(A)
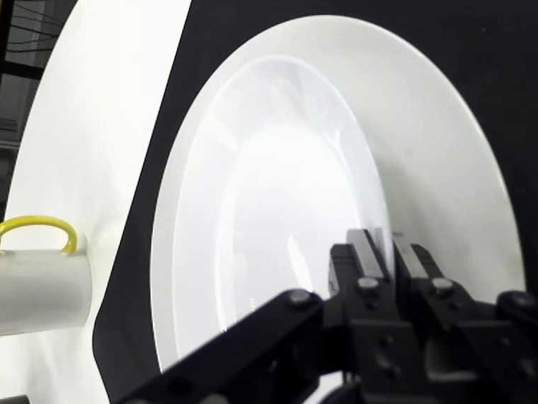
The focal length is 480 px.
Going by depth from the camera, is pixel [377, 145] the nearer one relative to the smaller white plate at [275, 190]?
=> yes
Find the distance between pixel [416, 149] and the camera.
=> Estimated at 17.6 centimeters.
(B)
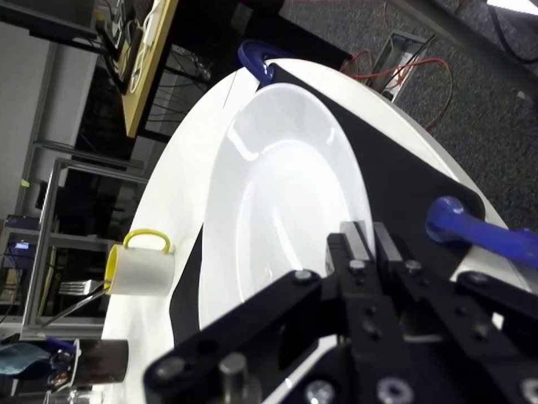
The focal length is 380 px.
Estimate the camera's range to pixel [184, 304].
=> Looks like 59.6 centimeters.
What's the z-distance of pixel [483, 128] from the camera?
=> I'd say 100.6 centimeters.
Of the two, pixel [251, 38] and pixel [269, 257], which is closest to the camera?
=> Pixel [269, 257] is closer to the camera.
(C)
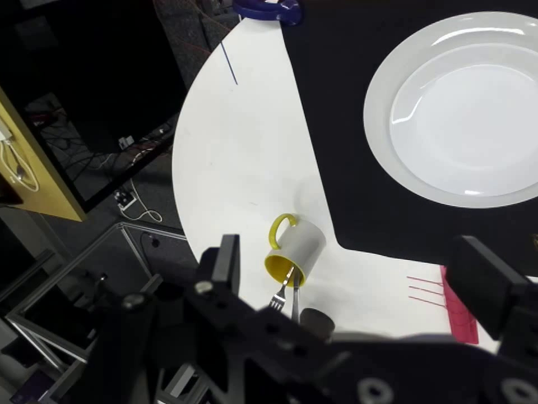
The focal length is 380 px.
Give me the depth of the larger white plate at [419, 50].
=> 42.0 centimeters.
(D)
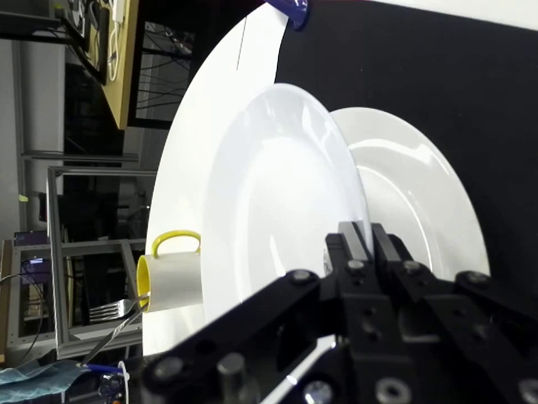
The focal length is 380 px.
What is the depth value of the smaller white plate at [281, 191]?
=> 24.6 centimeters.
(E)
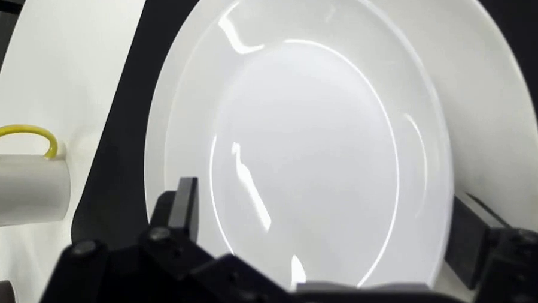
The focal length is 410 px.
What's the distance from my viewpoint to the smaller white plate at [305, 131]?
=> Somewhere near 21.2 centimeters.
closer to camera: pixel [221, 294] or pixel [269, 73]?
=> I'd say pixel [221, 294].
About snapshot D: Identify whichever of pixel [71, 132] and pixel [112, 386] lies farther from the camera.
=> The farther one is pixel [71, 132].
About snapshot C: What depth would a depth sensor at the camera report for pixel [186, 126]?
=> The depth is 71.5 centimeters.
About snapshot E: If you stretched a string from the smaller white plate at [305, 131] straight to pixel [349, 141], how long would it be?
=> That's roughly 2.6 centimeters.
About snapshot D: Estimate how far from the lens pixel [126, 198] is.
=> Close to 438.9 centimeters.
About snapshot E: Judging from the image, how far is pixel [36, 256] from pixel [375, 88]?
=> Roughly 53.0 centimeters.
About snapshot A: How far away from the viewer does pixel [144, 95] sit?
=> I'd say 40.3 centimeters.
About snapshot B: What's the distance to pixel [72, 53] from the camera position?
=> Its depth is about 374.9 centimeters.
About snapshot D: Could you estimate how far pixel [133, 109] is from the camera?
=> It's roughly 126.3 centimeters from the lens.
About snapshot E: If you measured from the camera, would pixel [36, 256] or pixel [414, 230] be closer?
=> Going with pixel [414, 230].
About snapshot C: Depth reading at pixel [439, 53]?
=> About 41.5 centimeters from the camera.
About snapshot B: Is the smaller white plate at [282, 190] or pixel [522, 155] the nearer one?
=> The smaller white plate at [282, 190] is closer.
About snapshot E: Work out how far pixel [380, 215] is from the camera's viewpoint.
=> Around 18.3 centimeters.
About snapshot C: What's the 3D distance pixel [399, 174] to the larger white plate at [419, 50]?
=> The distance is about 16.4 centimeters.
